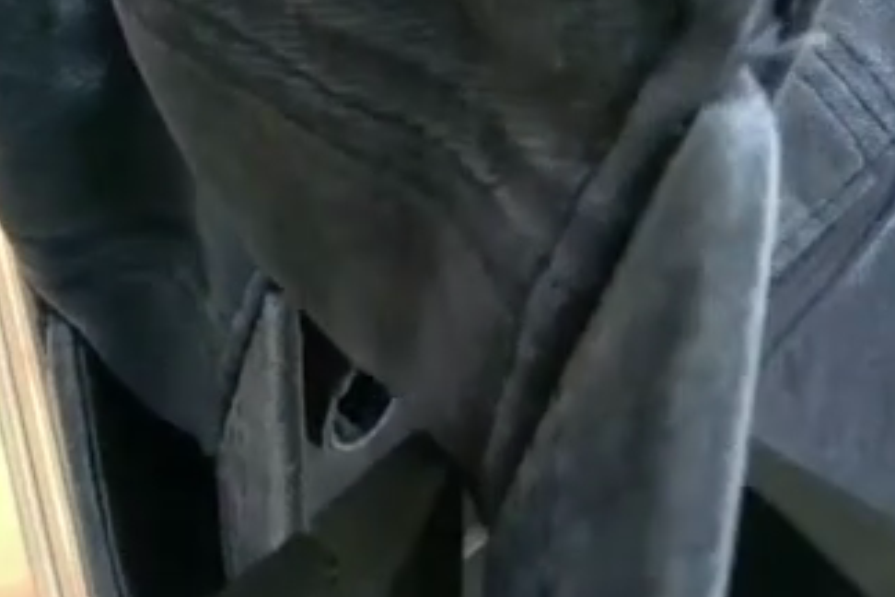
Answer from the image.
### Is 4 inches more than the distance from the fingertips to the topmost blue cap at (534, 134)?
yes

